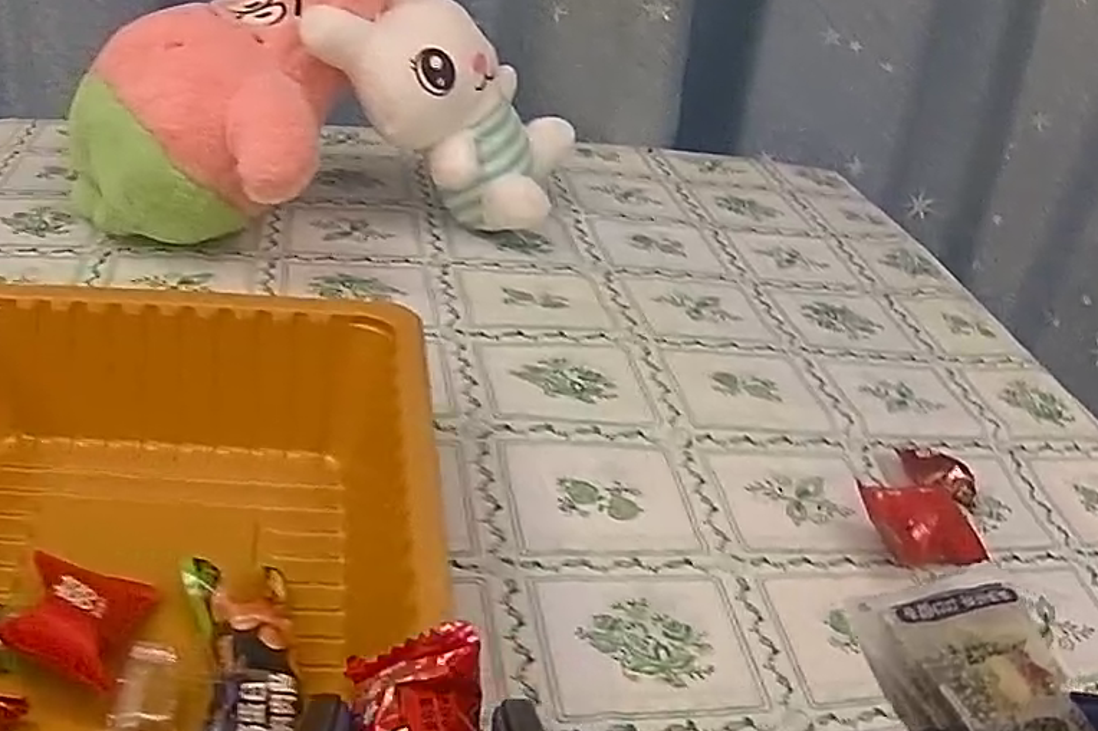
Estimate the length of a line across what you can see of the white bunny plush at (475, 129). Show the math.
Physical span: about 15.7 cm
Endpoints: (377, 18), (548, 211)
Apparent span = sqrt((548 - 377)^2 + (211 - 18)^2) = 258 px
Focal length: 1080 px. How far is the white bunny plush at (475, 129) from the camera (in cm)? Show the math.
Distance from the camera = focal length * physical span / apparent span = 1080 * 15.7 / 258 = 65.7 cm
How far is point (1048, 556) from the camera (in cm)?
46.8
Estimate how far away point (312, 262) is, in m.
0.620
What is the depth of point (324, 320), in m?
0.453
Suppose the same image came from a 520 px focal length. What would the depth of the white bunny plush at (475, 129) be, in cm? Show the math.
Distance from the camera = focal length * physical span / apparent span = 520 * 15.7 / 258 = 31.6 cm
